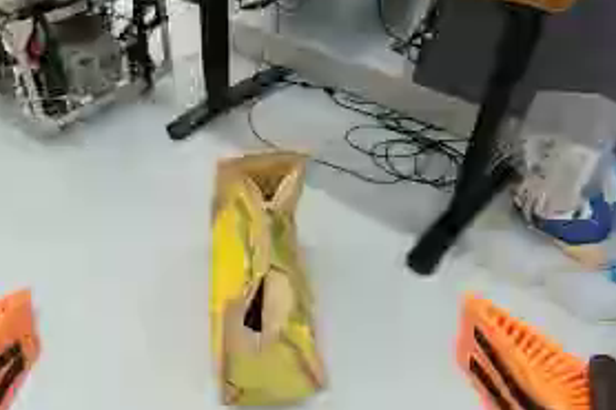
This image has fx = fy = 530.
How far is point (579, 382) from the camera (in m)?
0.133
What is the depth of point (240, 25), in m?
2.087
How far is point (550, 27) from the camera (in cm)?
138.3
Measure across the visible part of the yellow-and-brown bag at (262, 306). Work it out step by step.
Real size ≈ 50.0 cm
Opposite edges: (247, 154), (272, 403)
Size in the image = √((272 − 247)² + (403 − 154)²) = 250 px
